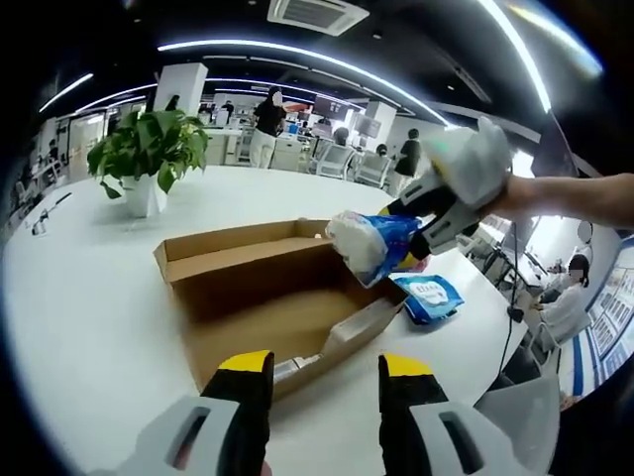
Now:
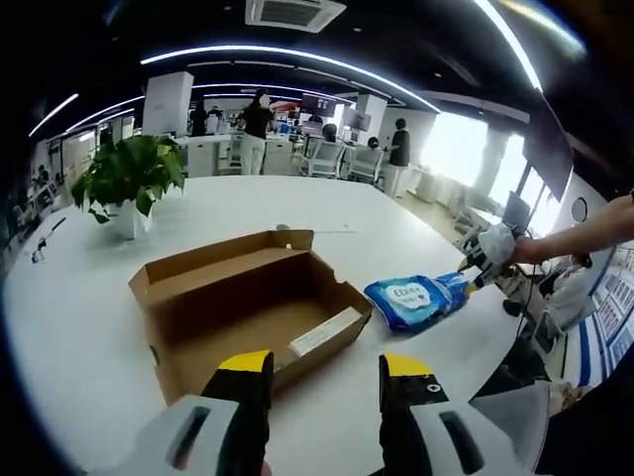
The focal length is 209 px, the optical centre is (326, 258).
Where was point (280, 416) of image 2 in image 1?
[315, 406]
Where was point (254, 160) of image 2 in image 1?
[263, 156]
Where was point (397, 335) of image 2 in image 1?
[417, 330]
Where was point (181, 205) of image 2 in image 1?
[193, 191]
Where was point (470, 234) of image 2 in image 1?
[471, 246]
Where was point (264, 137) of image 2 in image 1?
[274, 135]
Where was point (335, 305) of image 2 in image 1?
[366, 296]
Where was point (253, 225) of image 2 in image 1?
[273, 215]
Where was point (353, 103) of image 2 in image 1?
[362, 109]
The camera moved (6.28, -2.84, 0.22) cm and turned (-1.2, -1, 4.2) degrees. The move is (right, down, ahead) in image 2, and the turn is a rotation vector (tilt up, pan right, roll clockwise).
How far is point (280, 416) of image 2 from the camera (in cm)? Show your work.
In image 1: (315, 406)
Lens distortion: too large to triangulate
Estimated depth: about 21.1 cm
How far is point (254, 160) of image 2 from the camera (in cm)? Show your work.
In image 1: (263, 156)
Lens distortion: too large to triangulate
Estimated depth: about 243.6 cm
